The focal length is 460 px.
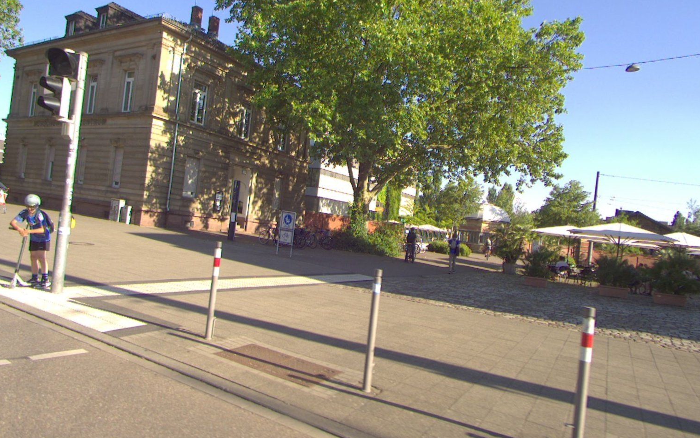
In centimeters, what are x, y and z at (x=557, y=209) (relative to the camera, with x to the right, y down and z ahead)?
(1964, -83, 4401)

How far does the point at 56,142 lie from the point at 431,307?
26.6 meters

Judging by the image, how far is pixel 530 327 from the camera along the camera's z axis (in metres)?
8.42

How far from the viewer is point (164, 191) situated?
76.3 ft

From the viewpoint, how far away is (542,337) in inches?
306

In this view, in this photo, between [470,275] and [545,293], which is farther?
[470,275]

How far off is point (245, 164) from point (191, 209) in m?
4.70

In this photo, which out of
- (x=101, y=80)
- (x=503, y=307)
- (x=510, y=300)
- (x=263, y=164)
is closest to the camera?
(x=503, y=307)

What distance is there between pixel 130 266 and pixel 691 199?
71.9m

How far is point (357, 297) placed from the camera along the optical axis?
9.96 m

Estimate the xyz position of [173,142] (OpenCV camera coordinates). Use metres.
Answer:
(-9.05, -3.78, 23.39)

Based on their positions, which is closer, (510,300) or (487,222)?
(510,300)

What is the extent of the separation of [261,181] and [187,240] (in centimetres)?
1117

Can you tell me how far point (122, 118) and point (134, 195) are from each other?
13.6 ft

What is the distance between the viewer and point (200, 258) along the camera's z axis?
13.7 m

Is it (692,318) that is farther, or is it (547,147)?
(547,147)

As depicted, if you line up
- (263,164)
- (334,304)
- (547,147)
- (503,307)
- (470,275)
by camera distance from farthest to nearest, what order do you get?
(263,164), (547,147), (470,275), (503,307), (334,304)

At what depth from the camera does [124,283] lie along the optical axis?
833cm

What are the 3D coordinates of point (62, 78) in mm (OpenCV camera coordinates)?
(-4074, -1908, 6415)

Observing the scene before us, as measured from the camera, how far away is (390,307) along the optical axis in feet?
29.8

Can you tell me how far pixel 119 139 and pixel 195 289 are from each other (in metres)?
18.3

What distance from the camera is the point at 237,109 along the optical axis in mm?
27148

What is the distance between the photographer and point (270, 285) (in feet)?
34.0
